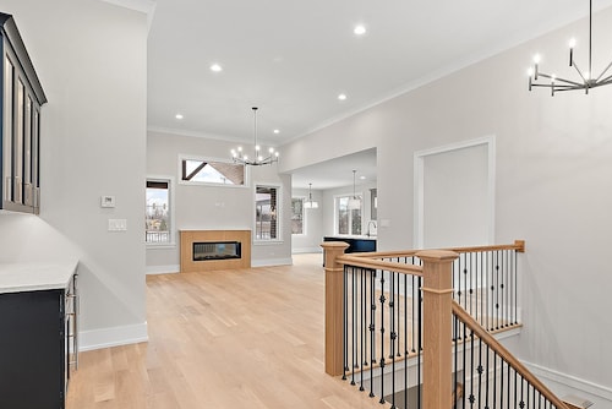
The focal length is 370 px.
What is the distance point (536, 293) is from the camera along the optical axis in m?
4.23

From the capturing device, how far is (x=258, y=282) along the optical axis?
7283 millimetres

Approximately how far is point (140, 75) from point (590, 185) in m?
4.71

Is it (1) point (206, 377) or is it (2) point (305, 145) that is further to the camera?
(2) point (305, 145)

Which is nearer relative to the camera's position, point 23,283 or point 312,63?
point 23,283

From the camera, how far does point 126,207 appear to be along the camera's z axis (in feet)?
11.8

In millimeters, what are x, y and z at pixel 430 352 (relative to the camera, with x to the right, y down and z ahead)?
(728, 869, 2117)

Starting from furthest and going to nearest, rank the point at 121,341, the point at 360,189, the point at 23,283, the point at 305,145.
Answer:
the point at 360,189 → the point at 305,145 → the point at 121,341 → the point at 23,283

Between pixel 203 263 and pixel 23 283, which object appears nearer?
pixel 23 283

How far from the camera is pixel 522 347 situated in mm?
4303

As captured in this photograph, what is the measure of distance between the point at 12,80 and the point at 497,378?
222 inches

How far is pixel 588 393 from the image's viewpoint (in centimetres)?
378

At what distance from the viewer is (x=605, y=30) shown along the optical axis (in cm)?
379

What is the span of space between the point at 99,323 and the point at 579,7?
5740mm

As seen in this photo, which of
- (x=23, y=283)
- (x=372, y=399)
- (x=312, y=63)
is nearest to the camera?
(x=23, y=283)

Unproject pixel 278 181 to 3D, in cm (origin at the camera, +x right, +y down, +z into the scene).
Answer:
(-77, -61, 1020)

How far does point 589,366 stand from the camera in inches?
149

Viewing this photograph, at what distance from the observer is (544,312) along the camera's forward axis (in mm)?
4151

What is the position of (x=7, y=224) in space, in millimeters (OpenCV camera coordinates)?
(-2532, 176, 3087)

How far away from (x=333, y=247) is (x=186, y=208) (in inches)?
264

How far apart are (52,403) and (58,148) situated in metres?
2.22

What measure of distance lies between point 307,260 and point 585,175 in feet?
28.6

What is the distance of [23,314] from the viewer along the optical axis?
77.5 inches
